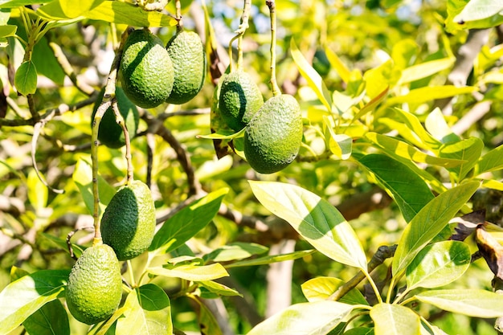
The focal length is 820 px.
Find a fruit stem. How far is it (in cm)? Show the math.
Location: (94, 134)
Edge pixels: (94, 237), (128, 28)
Span in pixels = sqrt((128 - 94)**2 + (237 - 28)**2) = 212 px
Real span ~ 24.6 cm
Depth = focal length * real span / span in pixels = 820 * 24.6 / 212 = 95.2 cm
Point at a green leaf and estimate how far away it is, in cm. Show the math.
Location: (312, 221)
Edge pixels: (249, 181), (366, 260)
Span in pixels = sqrt((366 - 249)**2 + (260 - 181)**2) = 141 px
Real span ~ 18.3 cm
Depth = focal length * real span / span in pixels = 820 * 18.3 / 141 = 106.4 cm
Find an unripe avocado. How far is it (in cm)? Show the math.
Location: (95, 285)
Edge pixels: (87, 324), (103, 244)
Span in pixels = sqrt((103 - 87)**2 + (324 - 244)**2) = 82 px
Real span ~ 9.5 cm
Depth = focal length * real span / span in pixels = 820 * 9.5 / 82 = 95.0 cm
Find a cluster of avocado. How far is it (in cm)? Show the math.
Location: (108, 254)
Edge pixels: (79, 320), (145, 185)
Span in pixels = sqrt((145 - 79)**2 + (320 - 185)**2) = 150 px
Real span ~ 18.0 cm
Depth = focal length * real span / span in pixels = 820 * 18.0 / 150 = 98.4 cm
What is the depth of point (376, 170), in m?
1.211
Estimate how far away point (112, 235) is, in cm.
101.5
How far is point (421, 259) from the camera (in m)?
1.037
